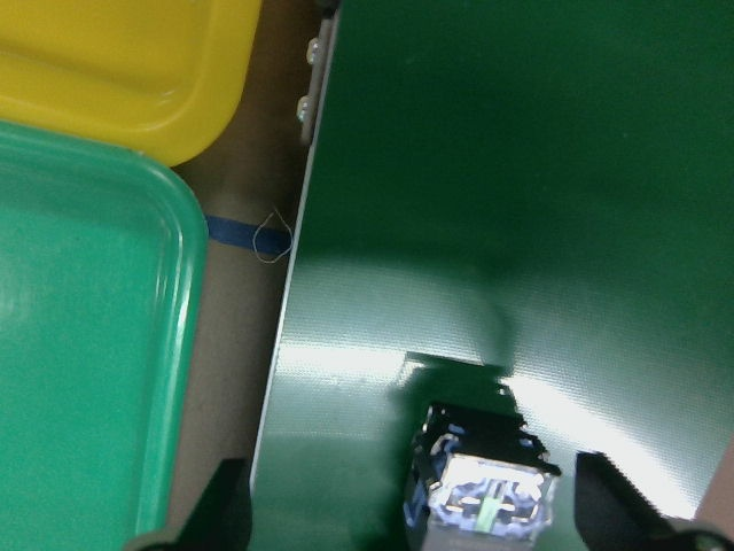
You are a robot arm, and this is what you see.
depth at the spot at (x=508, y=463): 14.3 cm
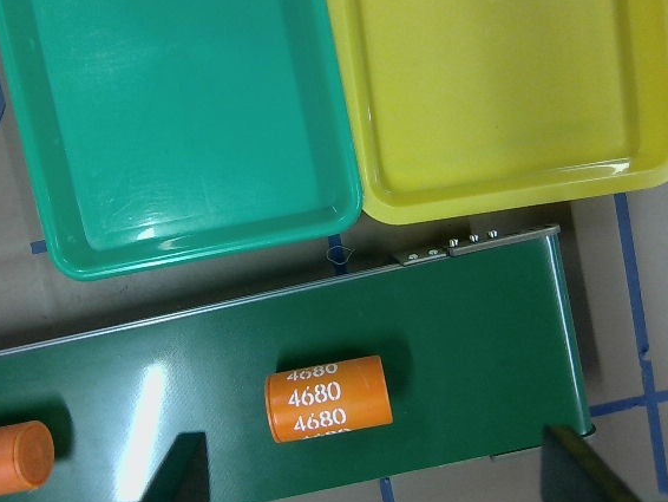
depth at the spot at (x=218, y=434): 40.0 cm
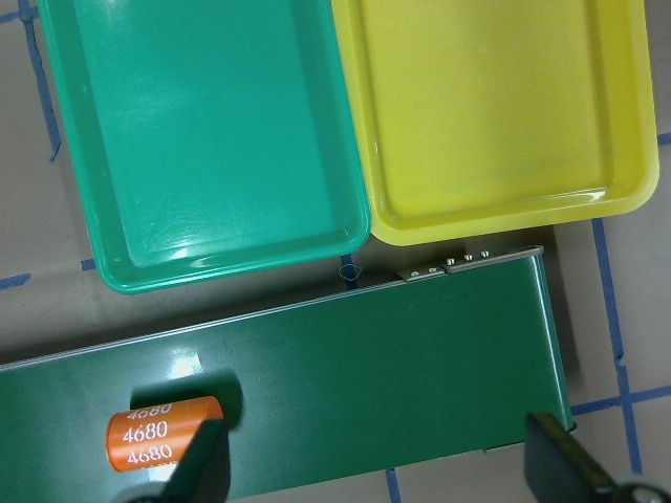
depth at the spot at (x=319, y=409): 40.1 cm
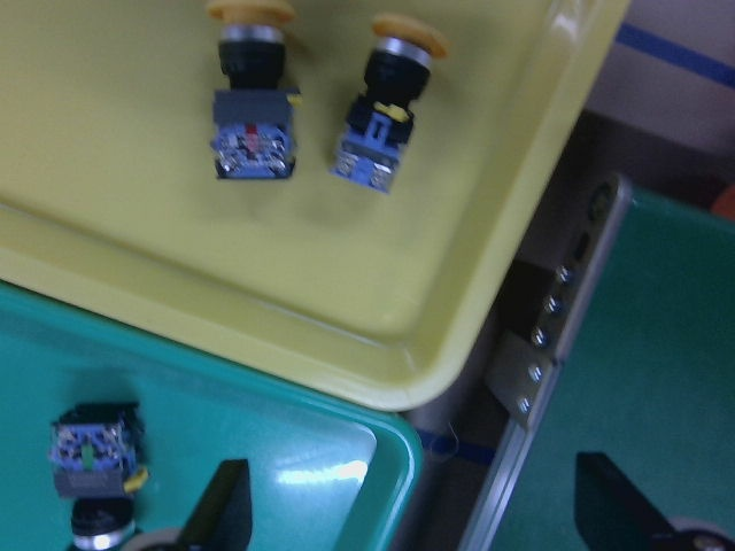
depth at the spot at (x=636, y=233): 21.3 cm
